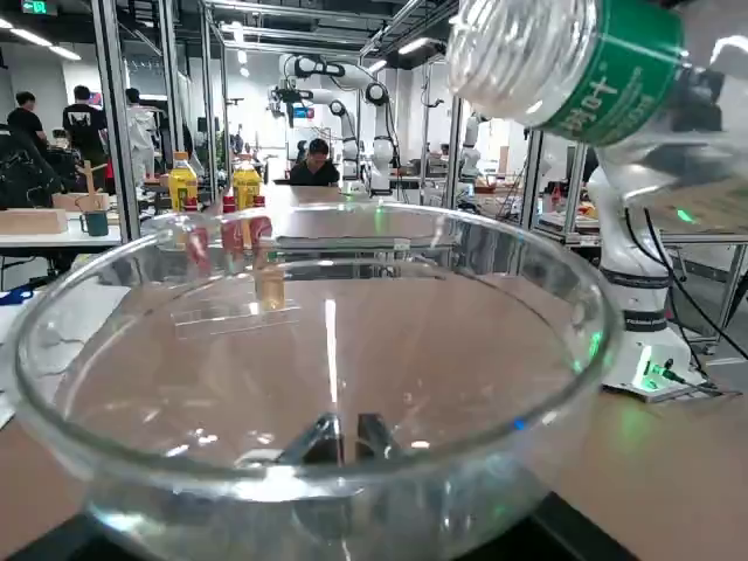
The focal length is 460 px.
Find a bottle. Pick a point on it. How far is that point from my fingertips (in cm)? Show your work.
Where the fingertips would meet: at (352, 434), depth ≈ 15.6 cm
Bottle: at (182, 178), depth ≈ 102.1 cm
Ahead = object depth - fingertip depth = 102.1 - 15.6 = 86.5 cm
Right of the fingertips ≈ -42.8 cm
Down from the fingertips ≈ -29.7 cm
Distance = sqrt(ahead^2 + right^2 + down^2) = sqrt(86.5^2 + (-42.8)^2 + (-29.7)^2) = 101.0 cm
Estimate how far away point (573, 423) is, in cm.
6.9
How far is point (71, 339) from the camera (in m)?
0.105
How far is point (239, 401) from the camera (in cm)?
15.2
